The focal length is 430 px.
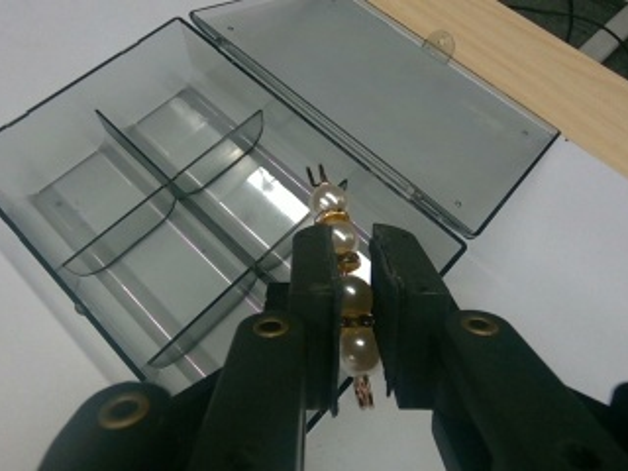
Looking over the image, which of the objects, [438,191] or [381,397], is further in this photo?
[438,191]

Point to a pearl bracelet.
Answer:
[358,299]

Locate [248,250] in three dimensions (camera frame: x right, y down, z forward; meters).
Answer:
(-0.032, 0.007, 0.210)

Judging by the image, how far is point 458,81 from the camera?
0.27 m

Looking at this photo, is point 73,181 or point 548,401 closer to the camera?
point 548,401

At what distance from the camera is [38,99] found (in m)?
0.25

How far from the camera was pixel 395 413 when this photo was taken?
184mm

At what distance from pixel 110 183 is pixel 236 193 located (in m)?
0.07

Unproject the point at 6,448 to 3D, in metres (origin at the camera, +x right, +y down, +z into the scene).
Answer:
(-0.127, 0.088, 0.174)

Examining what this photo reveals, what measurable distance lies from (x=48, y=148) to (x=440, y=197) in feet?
0.66

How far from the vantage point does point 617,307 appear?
209mm

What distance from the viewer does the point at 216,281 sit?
0.672ft

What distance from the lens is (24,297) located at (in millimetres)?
199

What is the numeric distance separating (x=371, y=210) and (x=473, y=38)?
0.607 ft

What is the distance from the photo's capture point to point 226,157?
22.8cm

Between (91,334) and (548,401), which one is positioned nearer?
(548,401)

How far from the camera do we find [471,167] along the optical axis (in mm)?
240

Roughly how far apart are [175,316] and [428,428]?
123 mm
